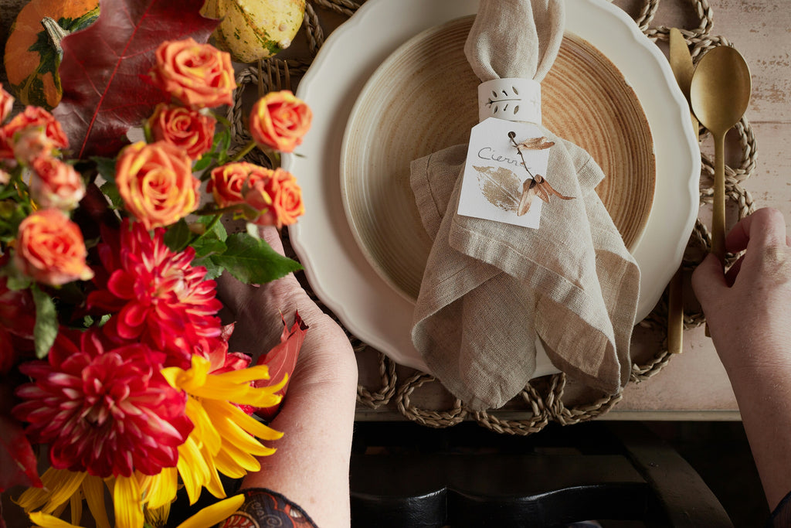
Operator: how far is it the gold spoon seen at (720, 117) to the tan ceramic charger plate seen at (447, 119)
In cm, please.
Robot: ~20.1 cm
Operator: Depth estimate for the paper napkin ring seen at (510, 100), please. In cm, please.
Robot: The paper napkin ring seen at (510, 100) sits about 42.4 cm away.
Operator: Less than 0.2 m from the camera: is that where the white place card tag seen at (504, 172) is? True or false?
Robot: False.
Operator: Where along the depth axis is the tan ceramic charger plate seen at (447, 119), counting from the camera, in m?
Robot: Estimated at 0.479 m.
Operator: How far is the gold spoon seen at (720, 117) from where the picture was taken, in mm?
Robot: Depth: 491 mm.
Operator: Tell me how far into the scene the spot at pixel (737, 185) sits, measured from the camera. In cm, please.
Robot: Looks like 50.5 cm.
